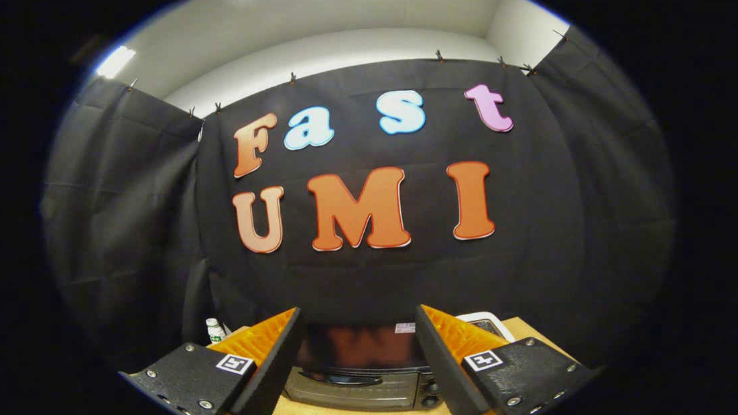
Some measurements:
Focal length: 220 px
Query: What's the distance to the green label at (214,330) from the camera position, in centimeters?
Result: 36.5 cm
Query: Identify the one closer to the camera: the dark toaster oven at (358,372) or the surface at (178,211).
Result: the dark toaster oven at (358,372)
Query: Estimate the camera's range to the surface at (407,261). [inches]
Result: 27.3 in
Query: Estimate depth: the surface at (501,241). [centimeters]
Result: 65.0 cm
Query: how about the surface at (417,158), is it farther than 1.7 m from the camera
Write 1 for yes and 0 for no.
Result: 0
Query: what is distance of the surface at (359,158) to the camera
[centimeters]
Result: 76.7 cm
